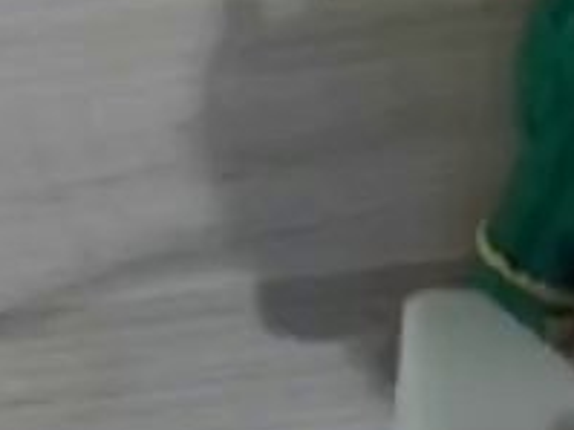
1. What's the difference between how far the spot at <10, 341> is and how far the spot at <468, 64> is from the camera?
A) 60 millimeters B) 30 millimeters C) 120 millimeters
B
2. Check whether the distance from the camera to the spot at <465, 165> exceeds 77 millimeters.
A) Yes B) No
A
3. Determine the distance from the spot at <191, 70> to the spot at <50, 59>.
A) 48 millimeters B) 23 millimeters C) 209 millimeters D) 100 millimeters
B
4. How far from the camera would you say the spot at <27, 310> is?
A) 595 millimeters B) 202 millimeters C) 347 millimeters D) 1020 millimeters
B
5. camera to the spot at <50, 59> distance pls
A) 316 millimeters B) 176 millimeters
B
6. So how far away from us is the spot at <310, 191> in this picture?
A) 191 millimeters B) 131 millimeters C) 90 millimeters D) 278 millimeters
A
